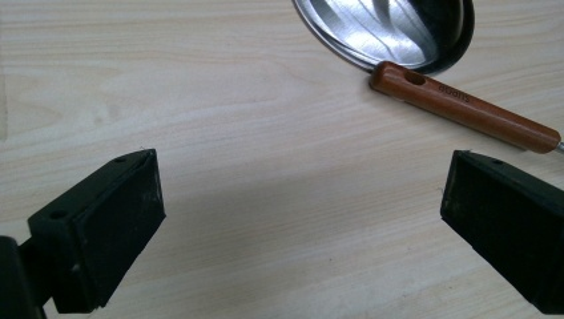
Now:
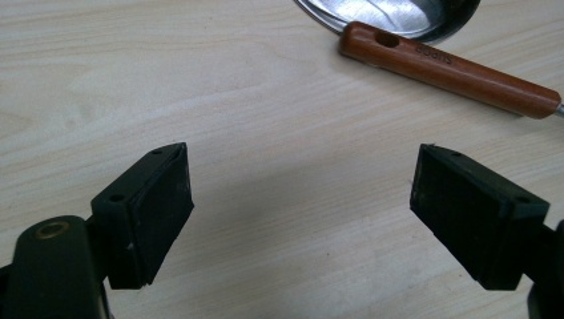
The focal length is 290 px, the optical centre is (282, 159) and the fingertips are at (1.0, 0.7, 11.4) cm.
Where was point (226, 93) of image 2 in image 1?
[244, 105]
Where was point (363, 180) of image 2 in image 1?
[366, 192]
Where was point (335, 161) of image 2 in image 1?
[341, 174]
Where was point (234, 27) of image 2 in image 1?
[255, 47]
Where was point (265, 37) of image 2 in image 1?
[282, 58]
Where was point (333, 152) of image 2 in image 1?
[339, 165]
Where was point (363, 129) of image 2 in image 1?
[366, 147]
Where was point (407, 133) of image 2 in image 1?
[405, 154]
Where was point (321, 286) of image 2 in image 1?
[322, 289]
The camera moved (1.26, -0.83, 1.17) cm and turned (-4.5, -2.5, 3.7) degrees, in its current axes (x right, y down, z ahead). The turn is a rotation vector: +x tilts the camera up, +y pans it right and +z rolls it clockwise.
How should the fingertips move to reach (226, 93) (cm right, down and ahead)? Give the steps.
In image 1: (244, 105)
Lens distortion: small
With the camera's turn undone = (244, 105) rotated by (4.5, 2.5, -3.7) degrees = (252, 84)
Parallax in x = 252 − 226 = 26 px
Pixels from centre = 252 − 282 = -30 px
Depth = (focal length × move right − pixels from centre × move ahead) ÷ parallax = (290 × 1.26 − (-30) × 1.17) ÷ 26 = (365.4 − (-35.1)) ÷ 26 = 400.5 ÷ 26 = 15.4 cm
Right of the camera = (x − centre x) × depth ÷ focal length = (226 − 282) × 15.4 ÷ 290 = -3.0 cm
Down from the camera = (y − centre y) × depth ÷ focal length = (93 − 159) × 15.4 ÷ 290 = -3.5 cm
From the fingertips = (right, down, depth) − fingertips = (-3.0, -3.5, 15.4) − (1.0, 0.7, 11.4) = (-4.0, -4.2, 4.0) cm
Between the fingers? no
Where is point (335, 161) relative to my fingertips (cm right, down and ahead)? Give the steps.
In image 1: (341, 174)
Lens distortion: small
With the camera's turn undone = (341, 174) rotated by (4.5, 2.5, -3.7) degrees = (354, 147)
Parallax in x = 354 − 335 = 19 px
Pixels from centre = 354 − 282 = 72 px
Depth = (focal length × move right − pixels from centre × move ahead) ÷ parallax = (290 × 1.26 − 72 × 1.17) ÷ 19 = (365.4 − 84.24) ÷ 19 = 281.16 ÷ 19 = 14.8 cm
Right of the camera = (x − centre x) × depth ÷ focal length = (335 − 282) × 14.8 ÷ 290 = 2.7 cm
Down from the camera = (y − centre y) × depth ÷ focal length = (161 − 159) × 14.8 ÷ 290 = 0.1 cm
From the fingertips = (right, down, depth) − fingertips = (2.7, 0.1, 14.8) − (1.0, 0.7, 11.4) = (1.7, -0.6, 3.4) cm
Between the fingers? no
